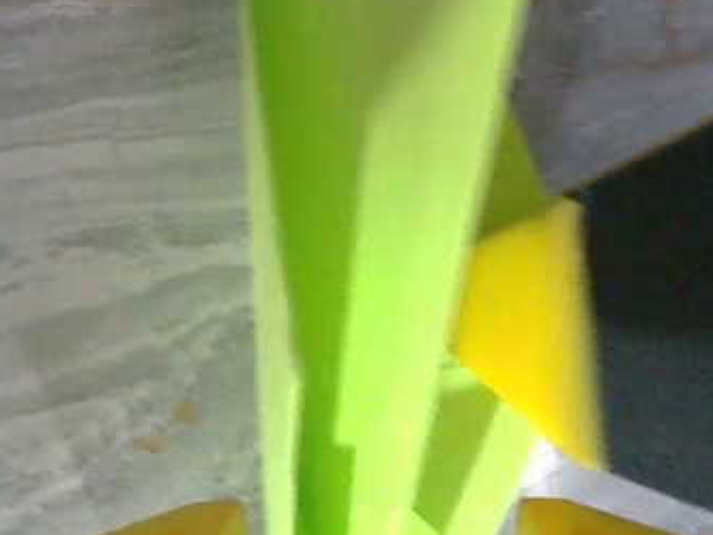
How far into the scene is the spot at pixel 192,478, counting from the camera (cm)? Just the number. 14.7
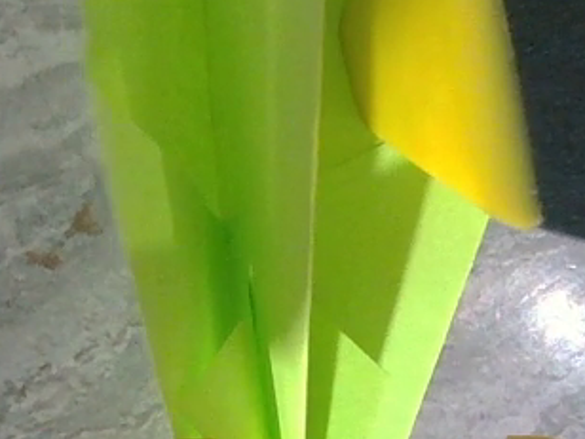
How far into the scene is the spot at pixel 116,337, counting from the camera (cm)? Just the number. 11.8
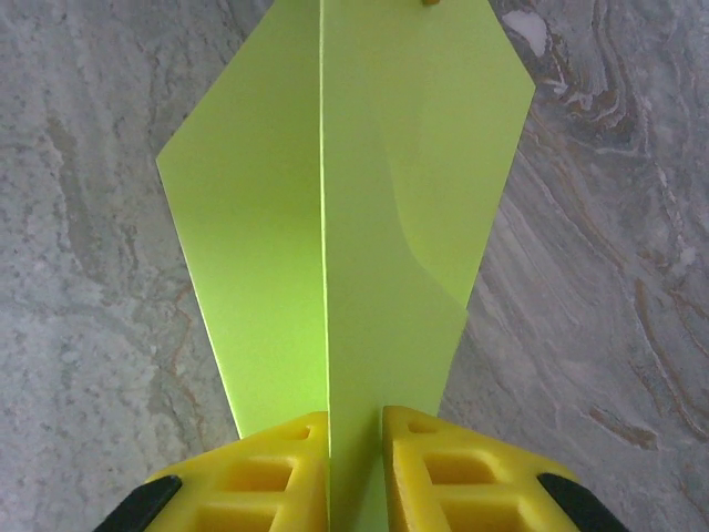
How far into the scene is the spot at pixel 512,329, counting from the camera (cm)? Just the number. 12.9
